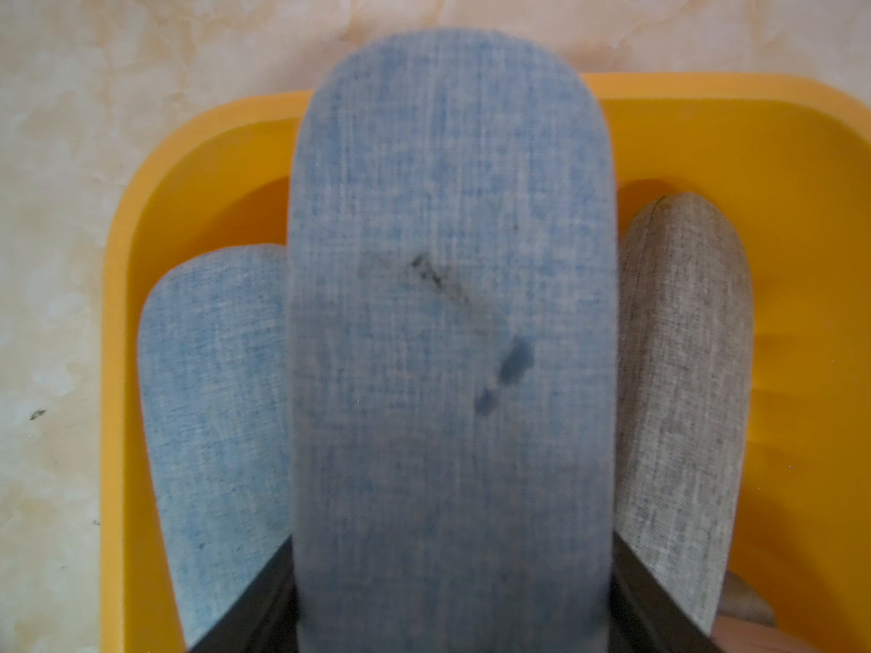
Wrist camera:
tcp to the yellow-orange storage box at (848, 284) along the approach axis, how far ~5.3 centimeters
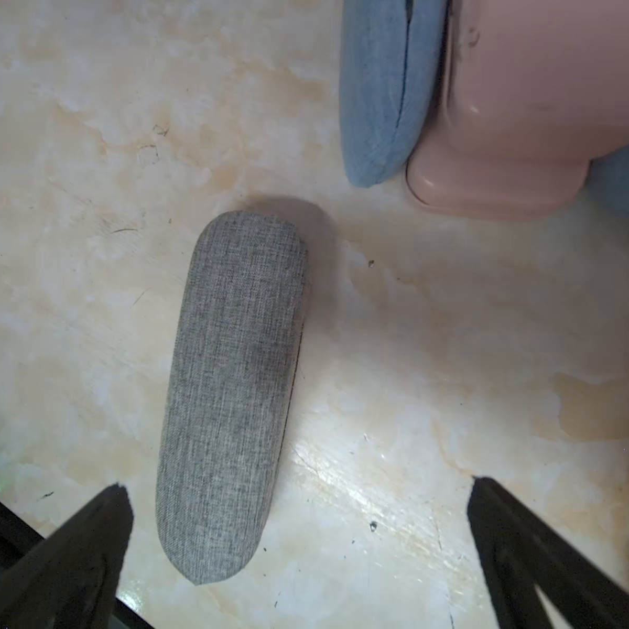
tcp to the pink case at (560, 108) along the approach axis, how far ~6.8 centimeters
